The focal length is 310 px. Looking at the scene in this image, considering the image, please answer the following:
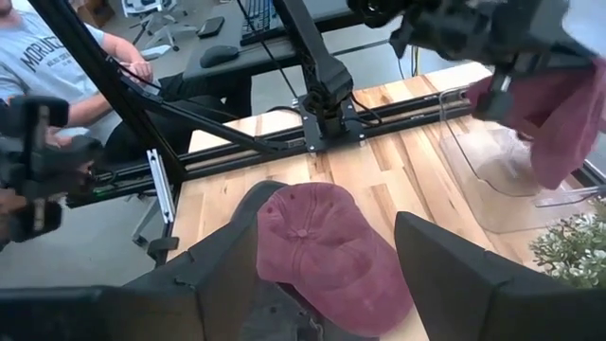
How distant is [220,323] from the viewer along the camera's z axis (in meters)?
0.068

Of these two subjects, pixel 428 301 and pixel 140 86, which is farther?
pixel 140 86

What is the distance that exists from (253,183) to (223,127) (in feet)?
0.431

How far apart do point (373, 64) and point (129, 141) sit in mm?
1866

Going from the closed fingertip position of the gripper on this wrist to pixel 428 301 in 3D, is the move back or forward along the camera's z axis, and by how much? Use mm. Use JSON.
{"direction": "back", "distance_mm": 24}

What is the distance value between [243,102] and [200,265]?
117.1 centimetres

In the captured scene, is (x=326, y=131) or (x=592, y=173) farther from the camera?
(x=326, y=131)

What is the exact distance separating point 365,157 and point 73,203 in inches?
26.93

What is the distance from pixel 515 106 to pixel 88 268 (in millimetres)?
1968

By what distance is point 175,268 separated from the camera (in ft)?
0.208

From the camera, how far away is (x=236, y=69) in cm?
91.8

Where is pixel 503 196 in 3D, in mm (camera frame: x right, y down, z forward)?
(335, 40, 504)

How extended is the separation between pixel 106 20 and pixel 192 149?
4.377 m

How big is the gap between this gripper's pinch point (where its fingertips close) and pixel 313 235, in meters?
0.382

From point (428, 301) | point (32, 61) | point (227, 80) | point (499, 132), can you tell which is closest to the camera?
point (428, 301)

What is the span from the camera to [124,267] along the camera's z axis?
1.574 m

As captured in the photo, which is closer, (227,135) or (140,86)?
(140,86)

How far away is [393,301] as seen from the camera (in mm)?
400

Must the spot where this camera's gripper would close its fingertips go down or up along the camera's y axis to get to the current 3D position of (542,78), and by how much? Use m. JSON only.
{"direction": "up", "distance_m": 0.130}

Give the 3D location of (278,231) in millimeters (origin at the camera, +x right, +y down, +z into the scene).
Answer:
(-32, 86, 449)

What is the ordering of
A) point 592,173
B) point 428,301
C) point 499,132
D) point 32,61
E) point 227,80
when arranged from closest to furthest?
point 428,301
point 592,173
point 499,132
point 227,80
point 32,61

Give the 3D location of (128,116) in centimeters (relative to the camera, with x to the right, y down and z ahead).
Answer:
(-31.8, -10.4, 56.1)

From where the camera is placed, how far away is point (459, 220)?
49.7 centimetres

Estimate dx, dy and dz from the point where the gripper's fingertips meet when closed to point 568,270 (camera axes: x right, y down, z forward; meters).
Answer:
(0.229, 0.069, 0.163)

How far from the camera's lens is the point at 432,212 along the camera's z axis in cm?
51.8

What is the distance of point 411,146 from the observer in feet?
2.065

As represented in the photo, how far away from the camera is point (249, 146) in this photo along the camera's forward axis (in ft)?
2.140
